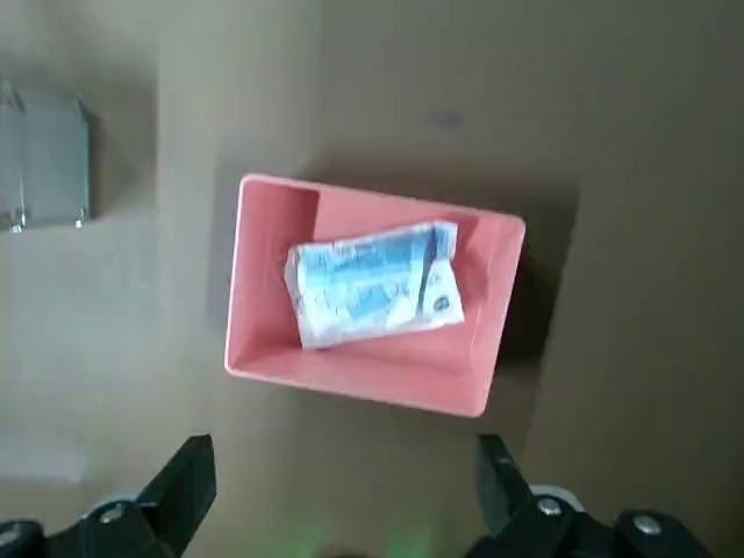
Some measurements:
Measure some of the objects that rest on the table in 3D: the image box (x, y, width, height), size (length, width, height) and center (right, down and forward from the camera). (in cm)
- pink plastic bin: [226, 176, 298, 240]; [32.4, 24.2, 9.5]; [-0.1, 1.7, 57.0] cm

